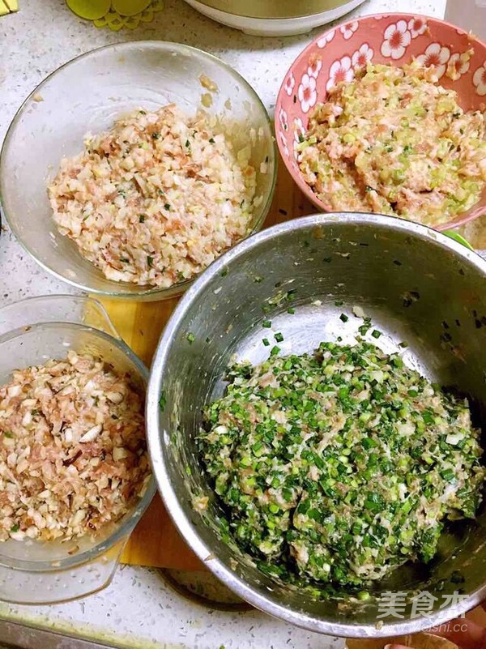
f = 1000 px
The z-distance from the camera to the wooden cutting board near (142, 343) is 873 mm.
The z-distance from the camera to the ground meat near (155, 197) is 844 mm.
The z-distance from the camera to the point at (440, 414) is 806 mm.
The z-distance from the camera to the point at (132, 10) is 970 mm.
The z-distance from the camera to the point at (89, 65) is 888 mm.
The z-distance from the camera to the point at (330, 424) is 786 mm.
